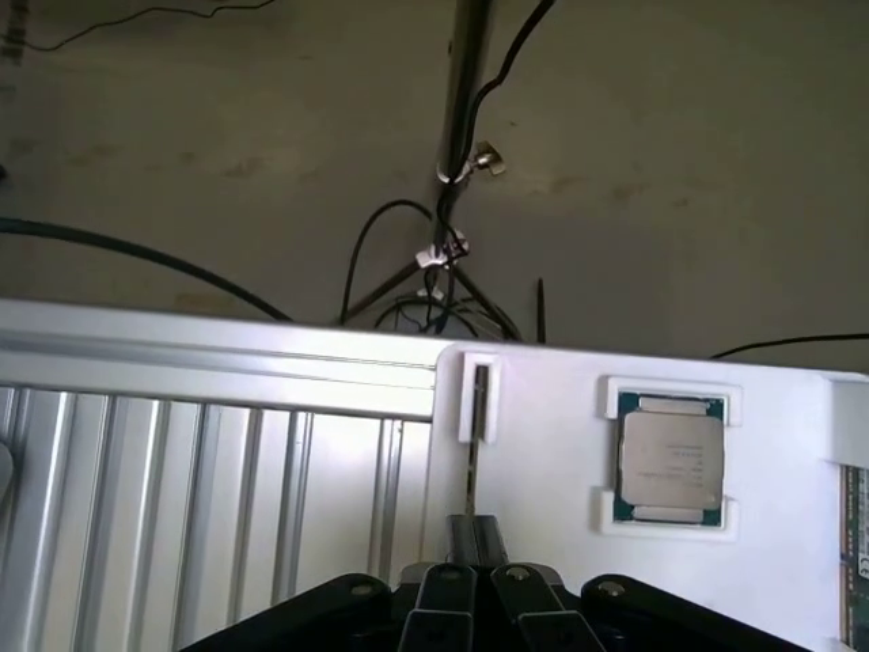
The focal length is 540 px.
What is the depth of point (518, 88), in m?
1.187
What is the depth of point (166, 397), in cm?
23.2
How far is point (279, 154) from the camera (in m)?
1.142
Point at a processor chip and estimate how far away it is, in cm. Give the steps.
Pixel: (671, 438)
Opposite edges: (667, 521), (674, 396)
Size in pixels = √((674 - 667)² + (521 - 396)²) = 125 px
Actual size ≈ 5.1 cm
Depth = focal length · actual size / size in pixels = 540 · 5.1 / 125 = 22.0 cm
